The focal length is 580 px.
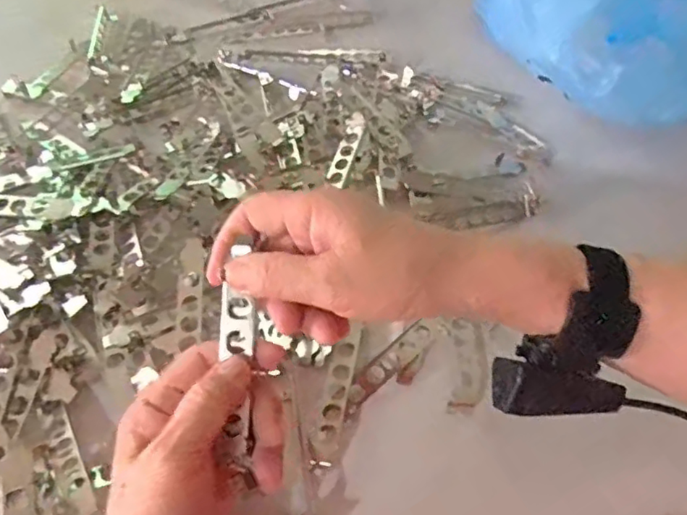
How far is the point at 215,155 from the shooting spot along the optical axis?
52.0 centimetres

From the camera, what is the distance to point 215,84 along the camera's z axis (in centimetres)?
57.5

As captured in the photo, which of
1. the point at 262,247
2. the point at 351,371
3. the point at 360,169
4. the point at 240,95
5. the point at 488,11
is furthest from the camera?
the point at 488,11

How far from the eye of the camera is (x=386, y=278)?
0.28 meters

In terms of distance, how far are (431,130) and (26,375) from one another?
1.325 feet

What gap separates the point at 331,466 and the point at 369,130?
30.6 cm

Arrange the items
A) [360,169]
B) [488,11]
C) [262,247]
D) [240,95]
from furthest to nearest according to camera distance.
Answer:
1. [488,11]
2. [240,95]
3. [360,169]
4. [262,247]

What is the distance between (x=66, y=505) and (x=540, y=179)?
0.45 m

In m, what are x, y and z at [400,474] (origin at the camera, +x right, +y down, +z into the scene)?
(0.037, 0.141, 0.374)

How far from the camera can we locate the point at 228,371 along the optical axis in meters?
0.31

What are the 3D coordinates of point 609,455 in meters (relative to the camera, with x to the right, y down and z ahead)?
(0.172, 0.129, 0.375)

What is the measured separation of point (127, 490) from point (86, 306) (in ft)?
0.62

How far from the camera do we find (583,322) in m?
0.31

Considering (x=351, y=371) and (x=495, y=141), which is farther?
(x=495, y=141)

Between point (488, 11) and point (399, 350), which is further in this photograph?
point (488, 11)

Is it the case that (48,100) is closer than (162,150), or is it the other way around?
(162,150)

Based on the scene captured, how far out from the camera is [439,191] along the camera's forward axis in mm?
503

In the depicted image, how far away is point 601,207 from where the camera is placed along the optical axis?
1.733 ft

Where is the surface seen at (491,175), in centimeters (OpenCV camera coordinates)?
(13.2, -7.3, 51.6)

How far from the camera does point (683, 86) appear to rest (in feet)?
1.72

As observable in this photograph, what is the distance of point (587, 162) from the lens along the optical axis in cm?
53.6

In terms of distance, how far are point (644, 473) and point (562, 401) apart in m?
0.10

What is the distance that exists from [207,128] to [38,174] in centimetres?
15.1
